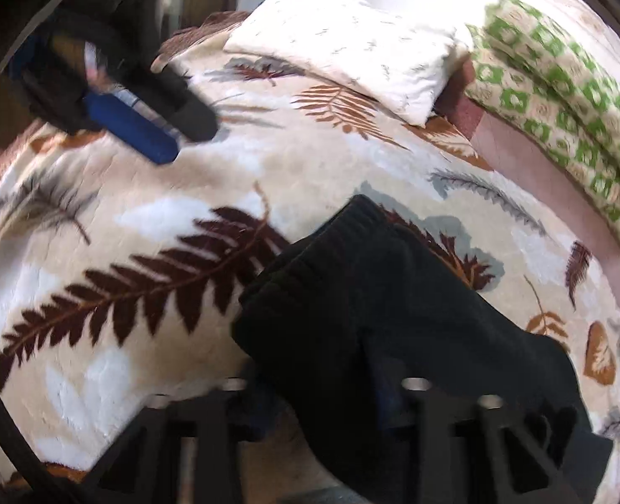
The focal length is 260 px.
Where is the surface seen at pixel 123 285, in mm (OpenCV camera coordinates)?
(-101, 16, 112)

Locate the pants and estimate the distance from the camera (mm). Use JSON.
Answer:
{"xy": [381, 313], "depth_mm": 114}

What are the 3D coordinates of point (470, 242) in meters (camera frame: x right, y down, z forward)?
(0.143, -0.010, 0.198)

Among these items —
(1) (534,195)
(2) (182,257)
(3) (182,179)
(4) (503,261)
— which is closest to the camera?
(2) (182,257)

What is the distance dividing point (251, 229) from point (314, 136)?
0.14 meters

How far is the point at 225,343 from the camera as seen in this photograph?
0.367ft

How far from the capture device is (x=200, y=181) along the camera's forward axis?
167 mm

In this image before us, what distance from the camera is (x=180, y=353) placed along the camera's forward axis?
103 mm

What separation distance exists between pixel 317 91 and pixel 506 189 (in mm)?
319

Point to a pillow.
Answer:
(349,44)

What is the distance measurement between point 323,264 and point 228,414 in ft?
0.24

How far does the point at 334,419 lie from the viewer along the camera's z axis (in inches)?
3.59

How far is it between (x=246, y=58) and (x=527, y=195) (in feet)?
1.80

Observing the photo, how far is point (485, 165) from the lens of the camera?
329 mm

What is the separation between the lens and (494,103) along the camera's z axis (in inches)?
10.64

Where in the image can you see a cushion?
(567, 104)

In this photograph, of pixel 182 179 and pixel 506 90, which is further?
pixel 506 90

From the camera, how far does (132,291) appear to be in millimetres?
112

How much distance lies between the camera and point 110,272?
0.372ft

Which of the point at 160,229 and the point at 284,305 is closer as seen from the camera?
the point at 284,305
